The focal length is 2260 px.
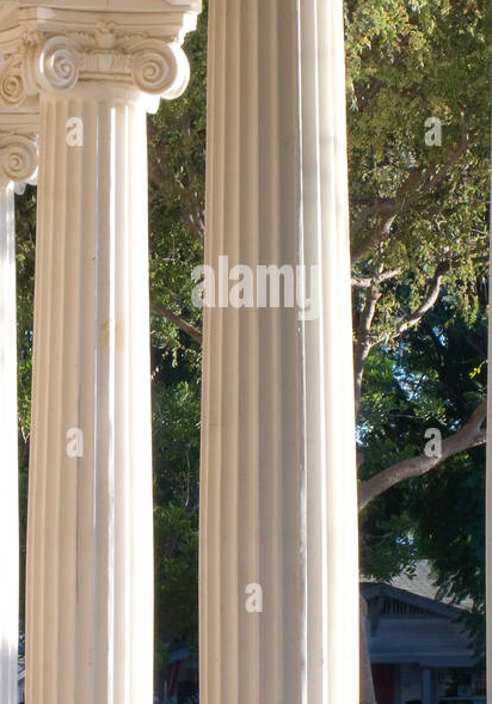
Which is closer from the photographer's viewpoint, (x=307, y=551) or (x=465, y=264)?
(x=307, y=551)

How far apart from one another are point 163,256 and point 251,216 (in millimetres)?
11109

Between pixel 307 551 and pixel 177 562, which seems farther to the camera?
pixel 177 562

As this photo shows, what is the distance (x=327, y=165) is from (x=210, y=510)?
1863 mm

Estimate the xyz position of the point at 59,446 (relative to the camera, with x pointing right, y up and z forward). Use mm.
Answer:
(-1202, -607, 14515)

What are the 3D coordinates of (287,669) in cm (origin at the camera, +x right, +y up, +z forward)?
(20, -157, 1117)

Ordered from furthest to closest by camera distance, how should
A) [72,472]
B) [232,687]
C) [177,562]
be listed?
1. [177,562]
2. [72,472]
3. [232,687]

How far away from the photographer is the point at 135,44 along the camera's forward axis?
15.0m

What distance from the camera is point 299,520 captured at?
36.9ft

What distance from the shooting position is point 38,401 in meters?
14.9

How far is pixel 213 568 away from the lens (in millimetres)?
11286

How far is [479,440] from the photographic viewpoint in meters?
24.7

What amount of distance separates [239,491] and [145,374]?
360 centimetres

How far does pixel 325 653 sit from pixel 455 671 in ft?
145

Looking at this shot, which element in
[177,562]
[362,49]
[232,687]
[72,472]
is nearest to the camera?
[232,687]

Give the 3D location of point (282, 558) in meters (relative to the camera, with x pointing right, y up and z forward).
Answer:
(0.18, -1.02, 11.20)

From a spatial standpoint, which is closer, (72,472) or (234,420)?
(234,420)

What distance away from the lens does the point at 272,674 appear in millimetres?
11154

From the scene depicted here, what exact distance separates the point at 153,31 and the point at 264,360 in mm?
4389

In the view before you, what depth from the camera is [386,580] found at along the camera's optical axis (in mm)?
36316

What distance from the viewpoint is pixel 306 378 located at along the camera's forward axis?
448 inches

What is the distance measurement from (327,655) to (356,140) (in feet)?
30.4

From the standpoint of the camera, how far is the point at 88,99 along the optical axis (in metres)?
14.9
